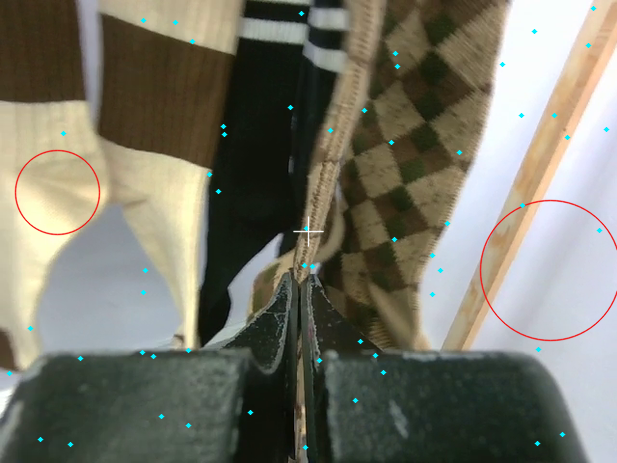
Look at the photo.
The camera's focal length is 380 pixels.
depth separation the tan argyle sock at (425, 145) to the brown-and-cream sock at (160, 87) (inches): 2.0
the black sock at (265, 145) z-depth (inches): 8.8
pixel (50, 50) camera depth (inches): 6.8
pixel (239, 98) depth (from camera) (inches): 8.2
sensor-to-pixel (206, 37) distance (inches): 7.4
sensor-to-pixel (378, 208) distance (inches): 6.8
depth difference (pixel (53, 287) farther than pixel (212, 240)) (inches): 6.6
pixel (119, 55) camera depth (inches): 7.5
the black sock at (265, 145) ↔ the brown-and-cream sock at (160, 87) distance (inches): 2.5
